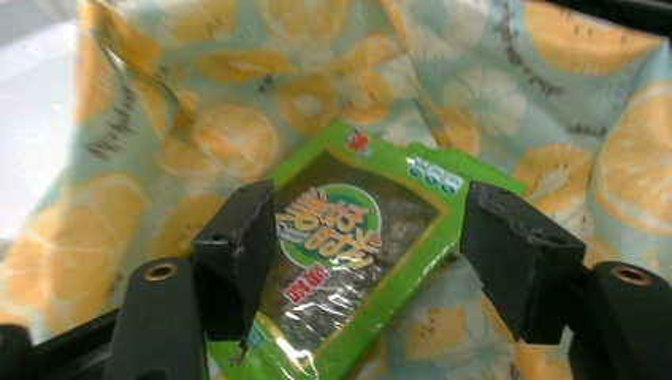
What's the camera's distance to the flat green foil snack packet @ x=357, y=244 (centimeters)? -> 16.2 cm
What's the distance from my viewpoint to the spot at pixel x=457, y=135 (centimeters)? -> 19.0 cm
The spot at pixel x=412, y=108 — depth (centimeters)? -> 21.4 cm
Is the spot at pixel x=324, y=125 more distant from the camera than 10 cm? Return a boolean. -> true
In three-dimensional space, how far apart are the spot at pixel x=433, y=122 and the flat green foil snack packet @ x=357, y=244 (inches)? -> 3.6 in
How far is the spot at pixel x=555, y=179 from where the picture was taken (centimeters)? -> 15.7 cm
